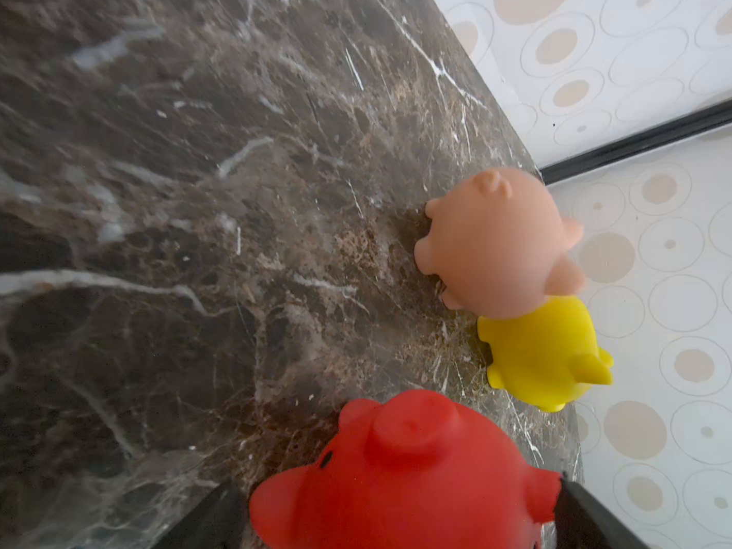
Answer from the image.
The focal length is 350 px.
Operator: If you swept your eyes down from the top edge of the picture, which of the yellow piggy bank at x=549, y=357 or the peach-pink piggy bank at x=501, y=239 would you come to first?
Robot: The peach-pink piggy bank
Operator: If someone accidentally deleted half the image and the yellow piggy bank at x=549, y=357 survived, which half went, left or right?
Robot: Left
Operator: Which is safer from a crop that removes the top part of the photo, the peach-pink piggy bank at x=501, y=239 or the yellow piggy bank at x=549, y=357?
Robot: The yellow piggy bank
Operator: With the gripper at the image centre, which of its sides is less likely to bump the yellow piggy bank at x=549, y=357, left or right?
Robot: Left
